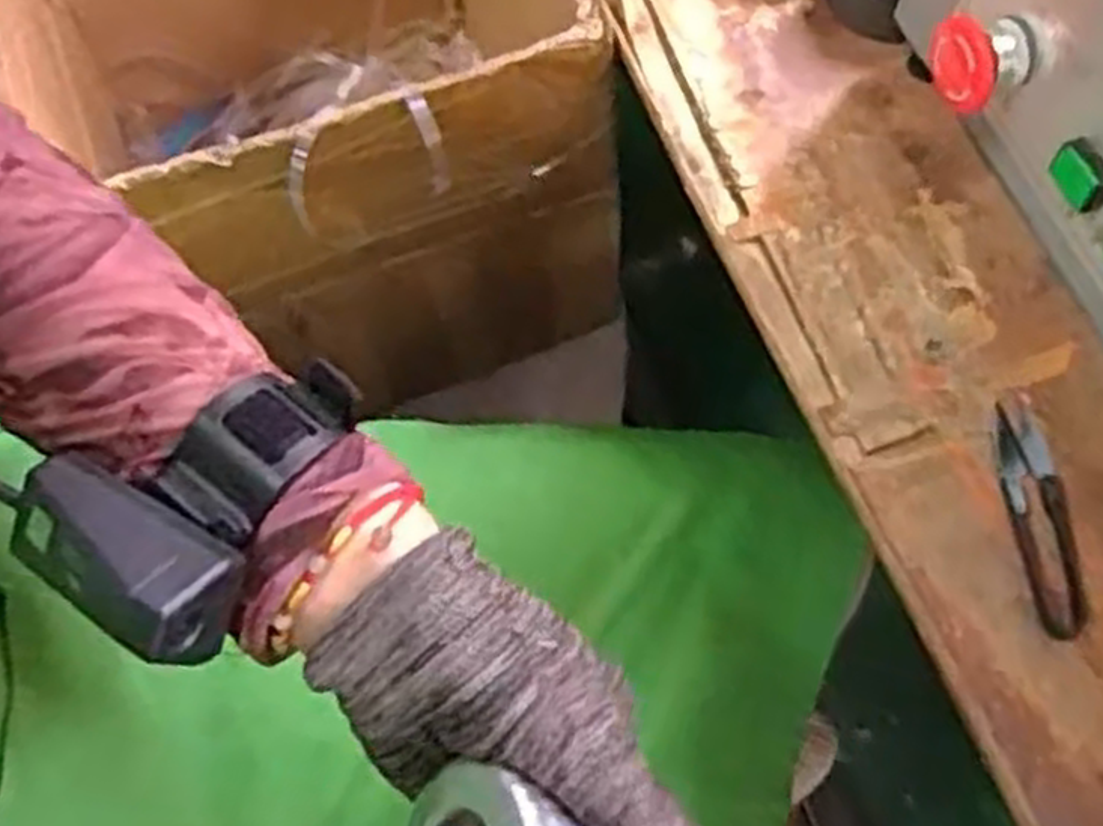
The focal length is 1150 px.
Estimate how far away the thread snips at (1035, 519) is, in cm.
47.6
